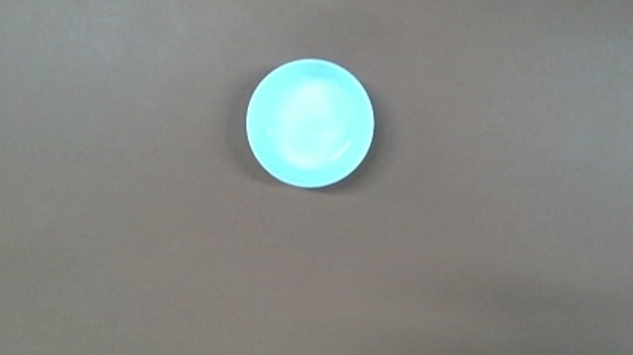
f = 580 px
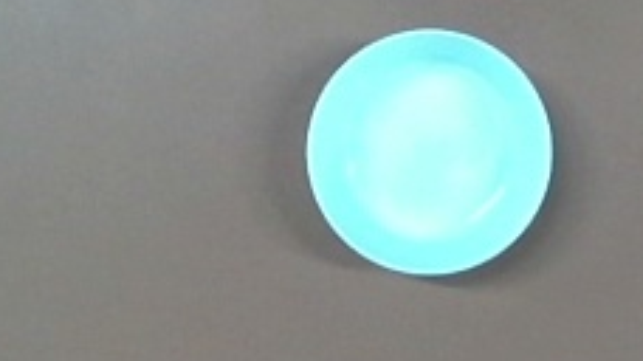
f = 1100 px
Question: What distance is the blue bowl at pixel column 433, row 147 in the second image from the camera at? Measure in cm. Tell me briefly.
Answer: Estimated at 57.3 cm.

